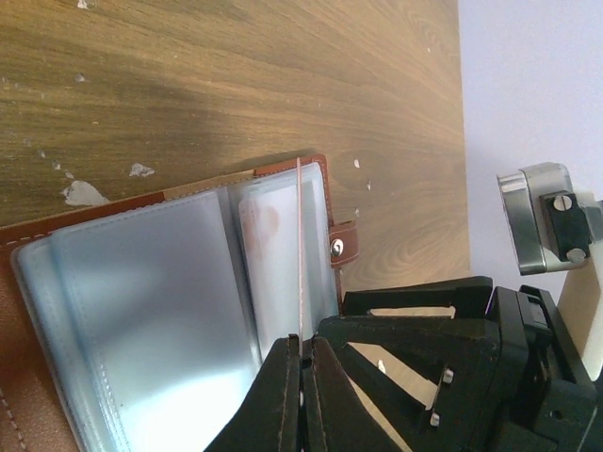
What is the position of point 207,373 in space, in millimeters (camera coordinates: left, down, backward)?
(32, 50, -128)

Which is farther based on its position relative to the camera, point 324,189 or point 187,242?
point 324,189

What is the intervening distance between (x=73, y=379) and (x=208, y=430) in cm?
5.4

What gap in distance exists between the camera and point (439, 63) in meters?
0.414

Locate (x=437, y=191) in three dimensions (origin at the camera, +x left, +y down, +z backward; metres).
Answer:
(-0.149, -0.042, -0.400)

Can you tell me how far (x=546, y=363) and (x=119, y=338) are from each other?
0.463 feet

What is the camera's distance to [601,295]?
5.21 inches

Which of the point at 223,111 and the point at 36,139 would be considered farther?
the point at 223,111

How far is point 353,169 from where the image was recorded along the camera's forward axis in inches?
9.39

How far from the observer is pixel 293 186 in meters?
0.166

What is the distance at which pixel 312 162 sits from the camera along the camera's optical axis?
187 millimetres

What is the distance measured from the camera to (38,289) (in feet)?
0.291

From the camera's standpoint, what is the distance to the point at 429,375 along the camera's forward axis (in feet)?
0.648

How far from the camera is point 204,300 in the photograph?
4.98 inches

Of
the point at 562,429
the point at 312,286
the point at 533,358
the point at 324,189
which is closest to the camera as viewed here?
the point at 562,429

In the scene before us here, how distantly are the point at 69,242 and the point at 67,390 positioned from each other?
3.9cm

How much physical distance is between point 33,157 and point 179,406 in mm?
85
